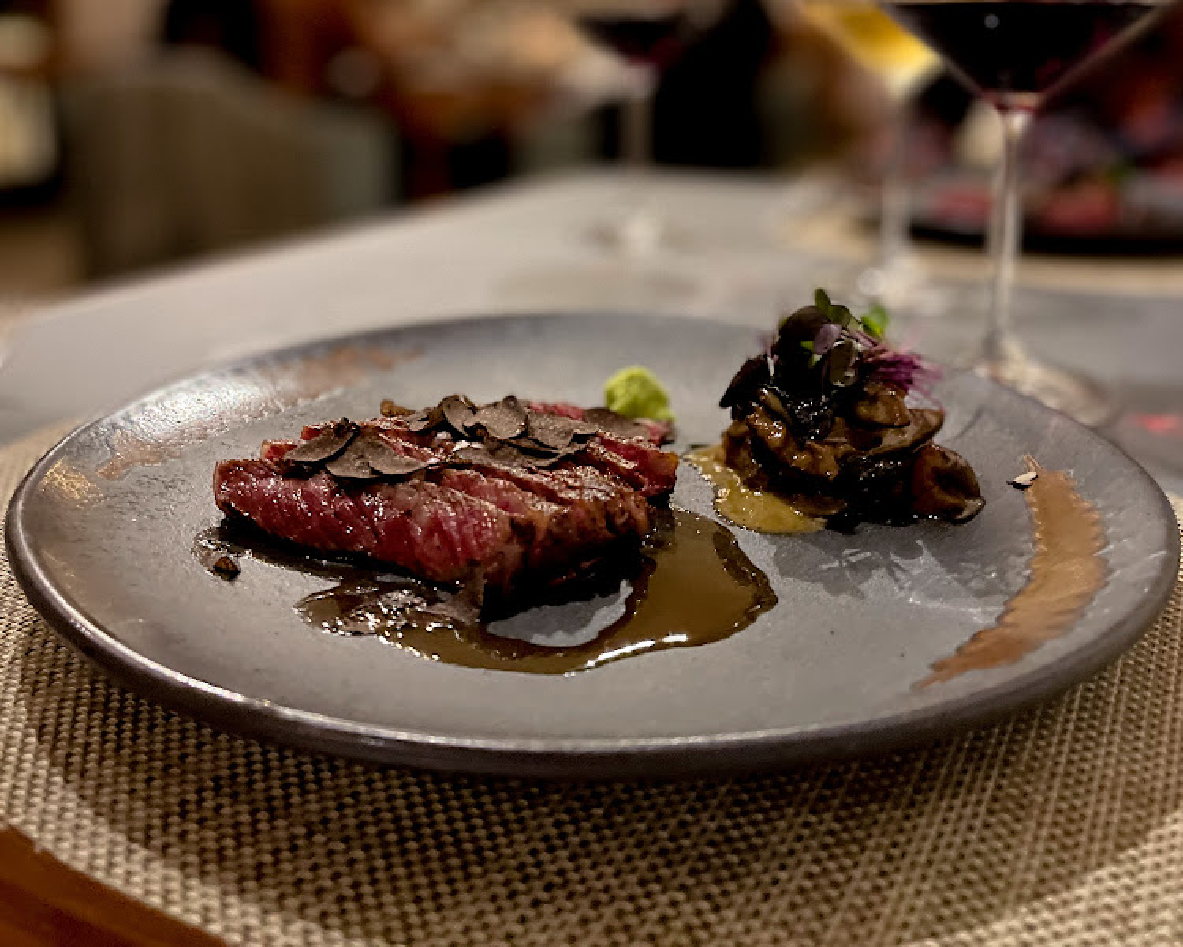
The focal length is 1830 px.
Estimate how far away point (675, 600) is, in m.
0.423
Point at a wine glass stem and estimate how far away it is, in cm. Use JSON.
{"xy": [1005, 240], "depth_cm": 59.6}
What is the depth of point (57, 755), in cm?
39.1
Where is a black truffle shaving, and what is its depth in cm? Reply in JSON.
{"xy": [324, 444], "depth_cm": 45.3}
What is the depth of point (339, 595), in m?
0.423
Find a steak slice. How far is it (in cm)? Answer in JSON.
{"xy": [453, 499], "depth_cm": 43.1}
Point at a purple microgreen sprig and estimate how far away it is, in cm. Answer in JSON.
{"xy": [862, 349], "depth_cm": 47.3}
